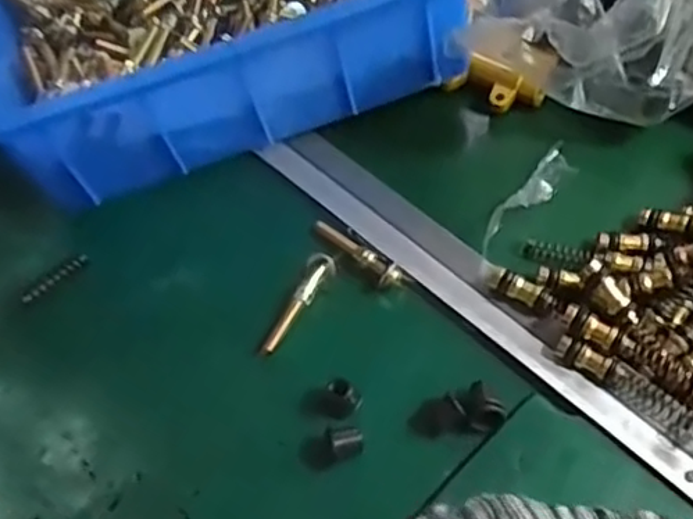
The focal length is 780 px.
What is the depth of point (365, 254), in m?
0.44
